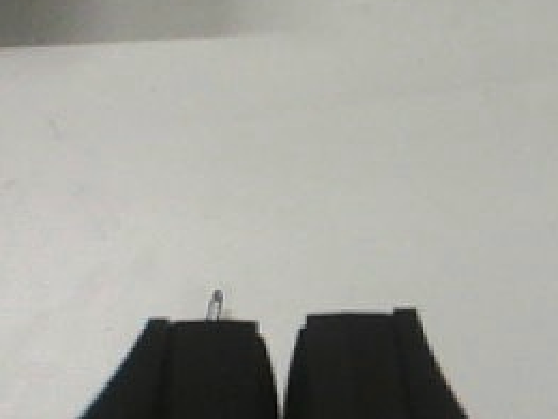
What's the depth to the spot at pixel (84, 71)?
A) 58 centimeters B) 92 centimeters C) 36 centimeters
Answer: A
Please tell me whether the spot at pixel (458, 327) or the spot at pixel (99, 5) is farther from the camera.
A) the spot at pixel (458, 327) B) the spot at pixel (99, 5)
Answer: B
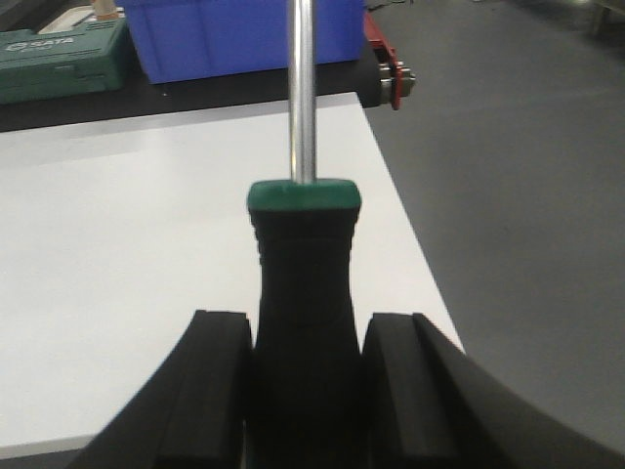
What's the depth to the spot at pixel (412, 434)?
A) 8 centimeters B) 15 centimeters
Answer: A
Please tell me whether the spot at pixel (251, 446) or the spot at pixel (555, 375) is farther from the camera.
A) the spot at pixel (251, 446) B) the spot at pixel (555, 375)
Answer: B
